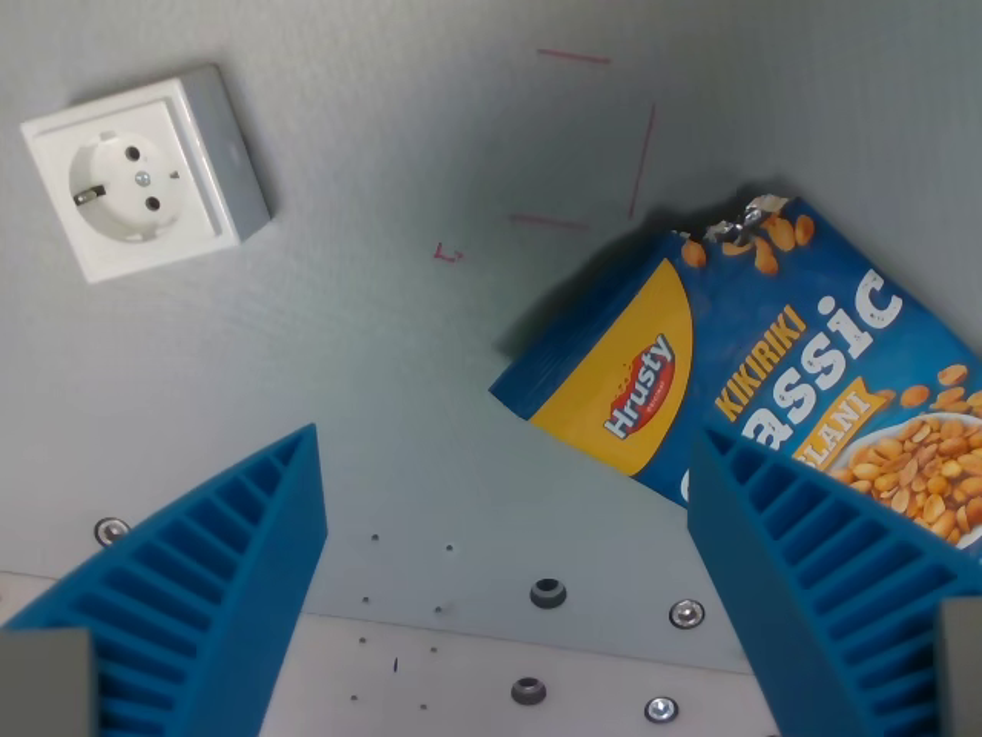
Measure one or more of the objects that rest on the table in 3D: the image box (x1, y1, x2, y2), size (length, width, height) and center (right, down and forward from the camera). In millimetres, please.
white power socket: [21, 66, 270, 283]; [67, 60, 47]; [-128, -74, 360] mm

